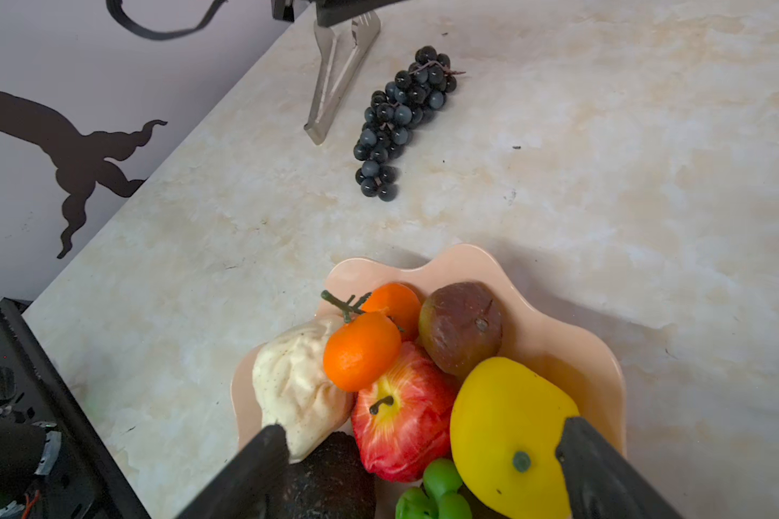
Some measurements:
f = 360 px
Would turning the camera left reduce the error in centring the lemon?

no

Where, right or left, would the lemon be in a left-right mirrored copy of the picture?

left

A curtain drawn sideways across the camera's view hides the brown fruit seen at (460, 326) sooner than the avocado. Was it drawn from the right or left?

right

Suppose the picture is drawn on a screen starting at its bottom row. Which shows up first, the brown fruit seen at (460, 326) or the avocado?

the avocado

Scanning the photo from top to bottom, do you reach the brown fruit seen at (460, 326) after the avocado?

no

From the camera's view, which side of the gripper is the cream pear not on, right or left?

right

